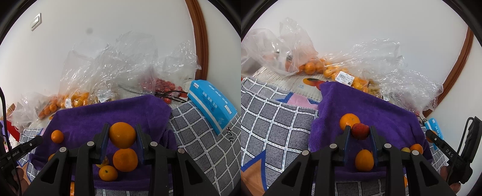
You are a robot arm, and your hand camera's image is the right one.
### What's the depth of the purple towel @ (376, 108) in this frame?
280 mm

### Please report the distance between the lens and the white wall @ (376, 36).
281 mm

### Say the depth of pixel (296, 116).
146 mm

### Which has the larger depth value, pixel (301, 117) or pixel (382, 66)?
pixel (382, 66)

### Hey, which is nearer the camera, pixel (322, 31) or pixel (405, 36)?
pixel (322, 31)

